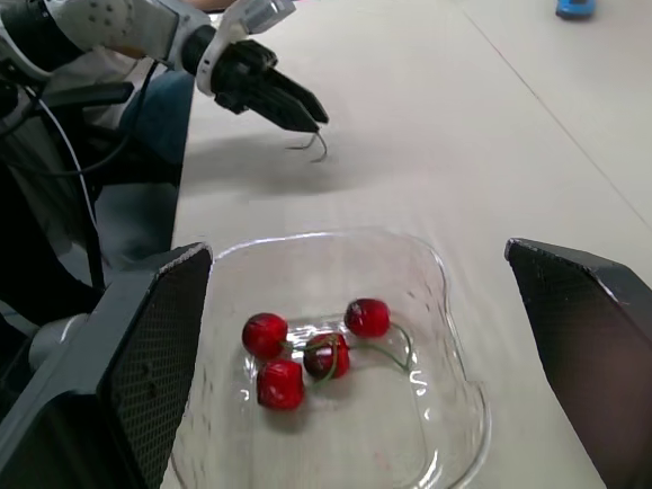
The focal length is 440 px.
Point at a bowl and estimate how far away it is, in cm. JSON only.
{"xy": [382, 426], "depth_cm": 26.5}
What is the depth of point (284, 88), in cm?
39.8
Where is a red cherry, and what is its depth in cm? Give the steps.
Pixel: (279, 381)
Edges: (280, 359), (280, 409)
Apparent size = 409 − 359 = 50 px
Real size ≈ 2.9 cm
Depth = focal length × real size ÷ apparent size = 440 × 2.9 ÷ 50 = 25.5 cm
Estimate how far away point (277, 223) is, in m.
0.387
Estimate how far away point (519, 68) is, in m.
0.517
